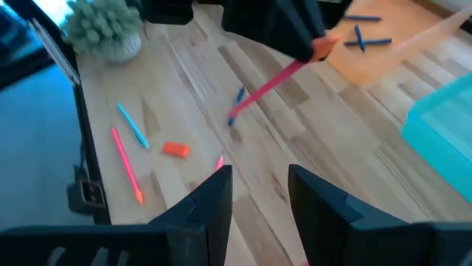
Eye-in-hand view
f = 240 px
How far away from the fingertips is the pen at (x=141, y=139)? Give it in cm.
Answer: It's 39.8 centimeters.
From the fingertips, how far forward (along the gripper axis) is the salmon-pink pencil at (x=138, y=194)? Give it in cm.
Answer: Something like 24.4 centimeters.
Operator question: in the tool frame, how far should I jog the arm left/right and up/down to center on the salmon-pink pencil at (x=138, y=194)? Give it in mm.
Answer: Move the gripper 184 millimeters left and 182 millimeters down.
